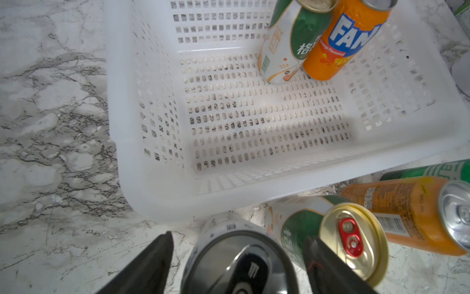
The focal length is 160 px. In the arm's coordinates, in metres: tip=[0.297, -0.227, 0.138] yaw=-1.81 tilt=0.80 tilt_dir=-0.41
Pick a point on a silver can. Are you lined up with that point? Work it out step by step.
Silver can: pixel (239, 261)
Where the gripper would land if lowered vertically: (237, 243)
Error right in the image ≈ -0.003 m
Error up in the image ≈ -0.004 m
Image right, in the arm's axes = (cos(yaw), sin(yaw)) = (cos(-1.81), sin(-1.81)) = (-0.237, -0.972)
Image up, in the arm's axes = (-sin(yaw), cos(yaw)) = (0.972, -0.237)
Move = error right * image right + error up * image up = -0.003 * (-0.237, -0.972) + (-0.004) * (0.972, -0.237) = (-0.003, 0.004) m
Target = tip + move = (0.297, -0.227) + (-0.003, 0.004) = (0.294, -0.223) m
Distance to move = sqrt((-0.003)^2 + 0.004^2) = 0.005 m
Lined up (within 0.02 m)? 0.005 < 0.02, so yes
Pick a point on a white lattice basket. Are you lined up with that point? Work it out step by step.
White lattice basket: pixel (224, 141)
Where the gripper would land if lowered vertically: (237, 243)
Error right in the image ≈ 0.001 m
Error up in the image ≈ 0.101 m
Image right, in the arm's axes = (cos(yaw), sin(yaw)) = (cos(-1.81), sin(-1.81)) = (-0.237, -0.972)
Image up, in the arm's axes = (-sin(yaw), cos(yaw)) = (0.972, -0.237)
Move = error right * image right + error up * image up = 0.001 * (-0.237, -0.972) + 0.101 * (0.972, -0.237) = (0.098, -0.025) m
Target = tip + move = (0.297, -0.227) + (0.098, -0.025) = (0.395, -0.252) m
Distance to move = sqrt(0.098^2 + (-0.025)^2) = 0.101 m
Lined up (within 0.02 m)? 0.101 >= 0.02, so no
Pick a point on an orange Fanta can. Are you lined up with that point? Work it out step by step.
Orange Fanta can: pixel (359, 16)
Where the gripper would land if lowered vertically: (237, 243)
Error right in the image ≈ 0.140 m
Error up in the image ≈ 0.207 m
Image right, in the arm's axes = (cos(yaw), sin(yaw)) = (cos(-1.81), sin(-1.81)) = (-0.237, -0.972)
Image up, in the arm's axes = (-sin(yaw), cos(yaw)) = (0.972, -0.237)
Move = error right * image right + error up * image up = 0.140 * (-0.237, -0.972) + 0.207 * (0.972, -0.237) = (0.168, -0.185) m
Target = tip + move = (0.297, -0.227) + (0.168, -0.185) = (0.465, -0.412) m
Distance to move = sqrt(0.168^2 + (-0.185)^2) = 0.250 m
Lined up (within 0.02 m)? 0.250 >= 0.02, so no
